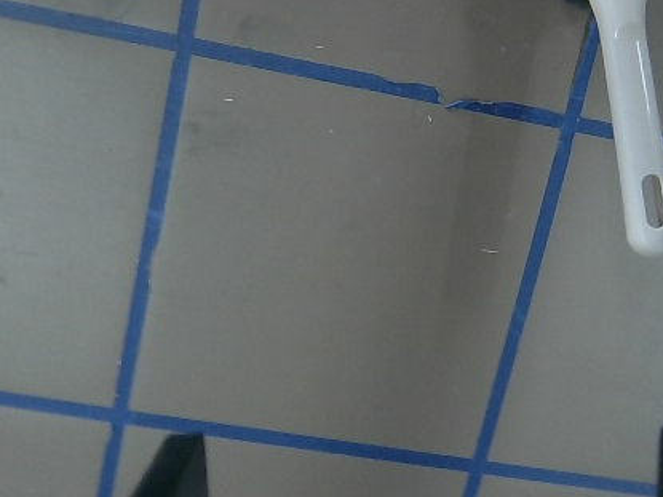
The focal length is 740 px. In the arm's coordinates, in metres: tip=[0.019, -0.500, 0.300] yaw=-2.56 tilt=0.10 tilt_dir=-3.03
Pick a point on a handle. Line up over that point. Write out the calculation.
Handle: pixel (649, 216)
Spot straight below the gripper: (353, 205)
Error right in the picture ≈ 0.158 m
Error up in the picture ≈ 0.002 m
Picture right, in the arm's axes = (cos(yaw), sin(yaw)) = (cos(-2.56), sin(-2.56)) = (-0.836, -0.549)
Picture up, in the arm's axes = (-sin(yaw), cos(yaw)) = (0.549, -0.836)
Move = error right · picture right + error up · picture up = 0.158 · (-0.836, -0.549) + 0.002 · (0.549, -0.836) = (-0.131, -0.088) m
Target = tip + move = (0.019, -0.500) + (-0.131, -0.088) = (-0.112, -0.588) m
Length of the move = √((-0.131)² + (-0.088)²) = 0.158 m
Lined up already (within 0.02 m)? 0.158 ≥ 0.02, so no
